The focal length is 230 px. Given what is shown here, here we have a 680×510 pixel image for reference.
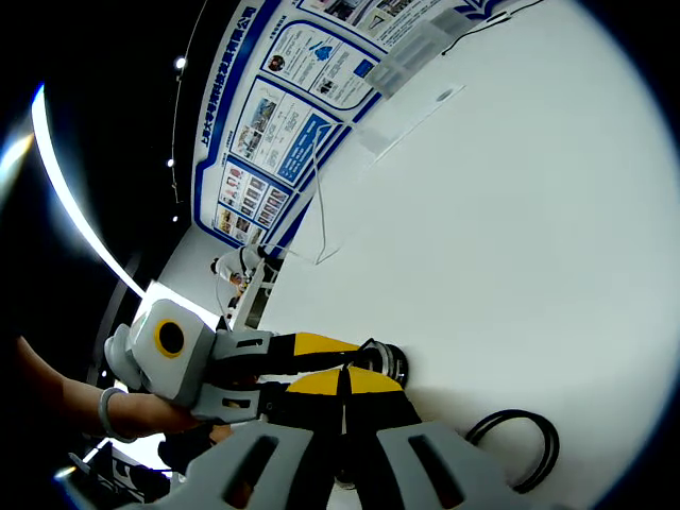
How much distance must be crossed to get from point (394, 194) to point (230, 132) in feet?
9.031

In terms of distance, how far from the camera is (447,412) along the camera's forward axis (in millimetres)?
89

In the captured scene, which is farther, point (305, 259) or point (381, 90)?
point (381, 90)

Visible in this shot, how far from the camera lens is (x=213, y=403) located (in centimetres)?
11.6

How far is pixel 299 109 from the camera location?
182.0 centimetres

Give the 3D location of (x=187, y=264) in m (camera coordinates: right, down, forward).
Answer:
(-3.091, 0.020, 3.668)

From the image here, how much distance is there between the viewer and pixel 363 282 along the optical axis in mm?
236

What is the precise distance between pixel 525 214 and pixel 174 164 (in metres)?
3.383

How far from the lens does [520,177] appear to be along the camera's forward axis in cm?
11.2

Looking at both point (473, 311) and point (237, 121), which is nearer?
point (473, 311)

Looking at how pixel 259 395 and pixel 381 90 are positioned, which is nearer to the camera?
pixel 259 395

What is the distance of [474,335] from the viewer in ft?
0.335

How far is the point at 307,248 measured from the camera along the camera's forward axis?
0.543m

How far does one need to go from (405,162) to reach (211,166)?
3.249m

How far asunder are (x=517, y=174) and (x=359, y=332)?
0.185 m

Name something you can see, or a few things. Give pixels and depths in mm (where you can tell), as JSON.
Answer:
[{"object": "black cable", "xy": [524, 438]}, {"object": "thin black rubber ring", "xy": [549, 438]}, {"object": "held wheel", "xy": [389, 362], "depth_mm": 124}]

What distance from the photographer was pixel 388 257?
21.8 centimetres

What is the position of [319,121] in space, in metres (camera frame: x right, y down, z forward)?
(-0.248, -1.411, 1.918)
